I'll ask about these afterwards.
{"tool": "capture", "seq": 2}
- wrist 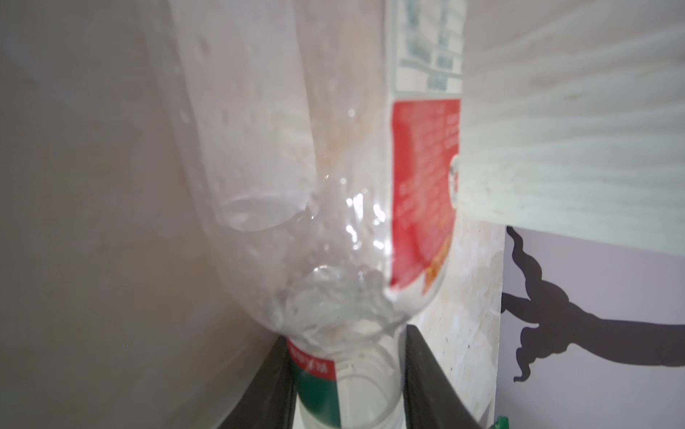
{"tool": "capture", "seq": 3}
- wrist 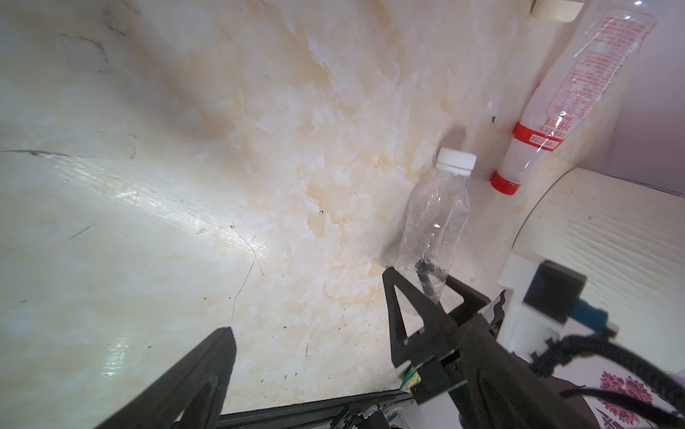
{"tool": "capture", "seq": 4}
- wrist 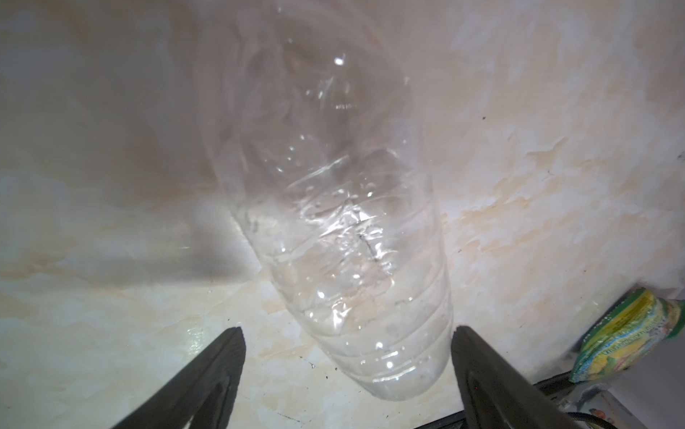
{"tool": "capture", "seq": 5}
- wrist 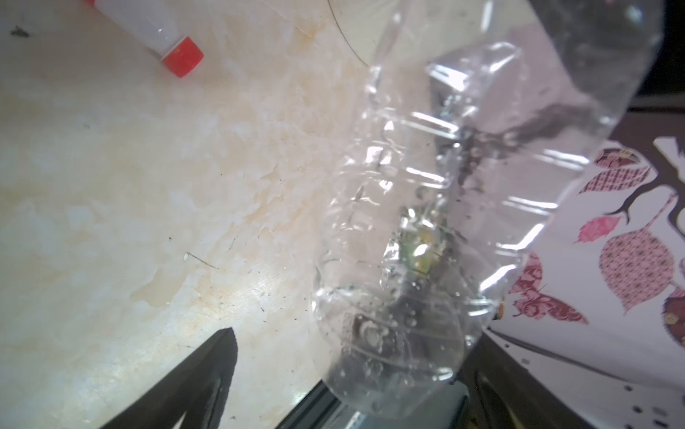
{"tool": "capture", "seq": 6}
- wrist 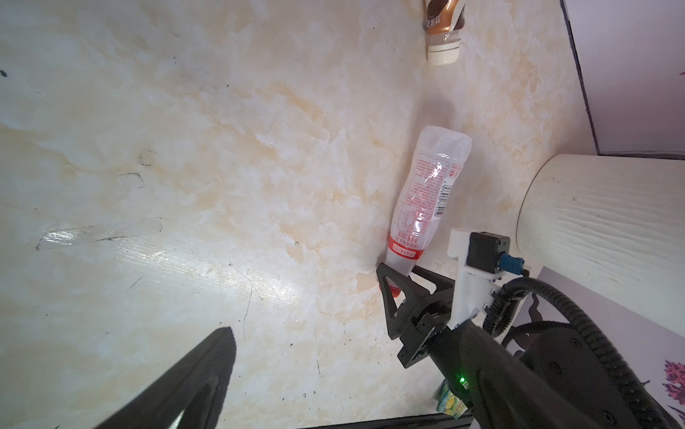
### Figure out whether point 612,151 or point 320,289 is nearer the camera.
point 320,289

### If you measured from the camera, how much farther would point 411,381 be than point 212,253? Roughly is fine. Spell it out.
twenty-four centimetres

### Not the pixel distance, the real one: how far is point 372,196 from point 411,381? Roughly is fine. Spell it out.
thirty-seven centimetres

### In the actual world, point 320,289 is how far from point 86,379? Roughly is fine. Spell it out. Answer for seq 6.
twenty-one centimetres

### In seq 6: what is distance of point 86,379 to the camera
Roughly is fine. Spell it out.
twenty-one centimetres

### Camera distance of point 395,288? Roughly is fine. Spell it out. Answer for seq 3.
twenty-five centimetres

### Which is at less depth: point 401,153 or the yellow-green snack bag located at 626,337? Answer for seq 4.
point 401,153

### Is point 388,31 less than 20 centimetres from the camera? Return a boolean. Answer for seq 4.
true

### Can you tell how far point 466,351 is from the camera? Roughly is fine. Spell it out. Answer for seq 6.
nine centimetres

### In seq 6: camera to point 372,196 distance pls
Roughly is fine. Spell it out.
twenty-nine centimetres

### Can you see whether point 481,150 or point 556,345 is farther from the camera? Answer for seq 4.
point 556,345

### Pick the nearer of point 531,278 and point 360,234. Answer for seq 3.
point 531,278

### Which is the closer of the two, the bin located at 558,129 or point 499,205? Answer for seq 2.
the bin located at 558,129

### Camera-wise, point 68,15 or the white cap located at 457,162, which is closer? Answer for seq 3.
point 68,15

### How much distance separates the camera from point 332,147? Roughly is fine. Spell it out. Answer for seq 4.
nine centimetres

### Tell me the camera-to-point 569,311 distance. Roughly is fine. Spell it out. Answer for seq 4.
twenty-five centimetres

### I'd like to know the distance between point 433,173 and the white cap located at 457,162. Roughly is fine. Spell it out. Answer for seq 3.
three centimetres

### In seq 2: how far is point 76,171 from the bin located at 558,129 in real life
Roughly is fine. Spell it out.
fifteen centimetres

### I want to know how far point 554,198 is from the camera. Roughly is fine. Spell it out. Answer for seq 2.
eleven centimetres

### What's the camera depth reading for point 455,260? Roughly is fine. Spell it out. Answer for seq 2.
twenty-two centimetres

